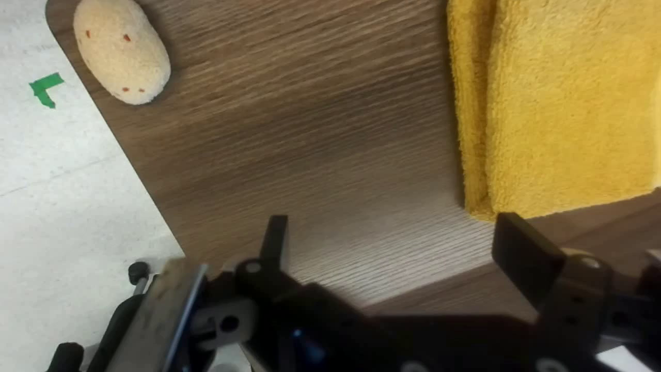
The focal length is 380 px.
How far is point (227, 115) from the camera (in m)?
0.240
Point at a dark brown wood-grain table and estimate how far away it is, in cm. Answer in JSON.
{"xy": [310, 170], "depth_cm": 26.1}
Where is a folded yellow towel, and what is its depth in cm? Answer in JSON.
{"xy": [572, 109], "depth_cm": 23.8}
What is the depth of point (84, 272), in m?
1.016
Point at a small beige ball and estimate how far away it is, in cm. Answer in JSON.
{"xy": [124, 51], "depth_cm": 18.9}
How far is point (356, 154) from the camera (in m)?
0.260
